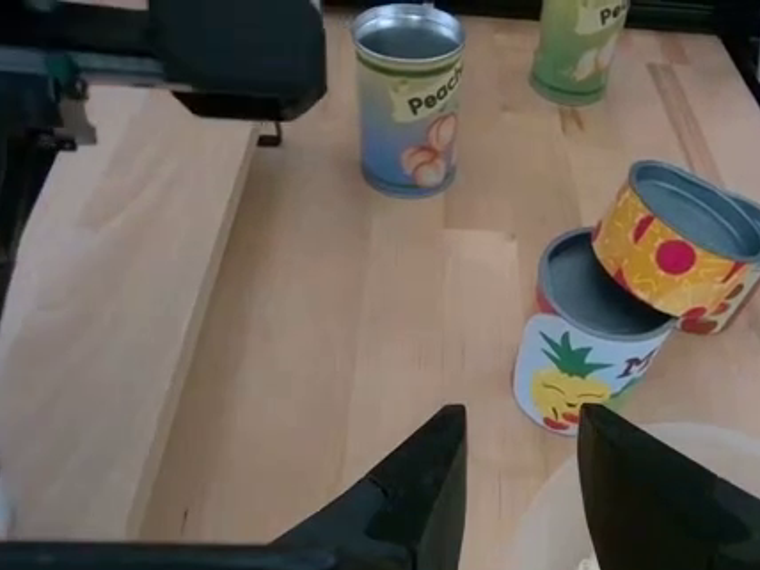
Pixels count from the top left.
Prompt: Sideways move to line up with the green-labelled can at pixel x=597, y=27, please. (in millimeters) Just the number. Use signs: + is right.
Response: 86

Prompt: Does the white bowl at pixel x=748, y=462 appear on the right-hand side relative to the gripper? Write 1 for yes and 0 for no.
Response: 1

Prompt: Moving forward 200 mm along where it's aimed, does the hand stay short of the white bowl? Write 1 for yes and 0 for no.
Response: 0

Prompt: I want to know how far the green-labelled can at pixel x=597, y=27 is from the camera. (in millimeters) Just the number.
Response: 429

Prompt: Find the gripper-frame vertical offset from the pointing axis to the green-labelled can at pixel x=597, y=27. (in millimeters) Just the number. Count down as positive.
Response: -120

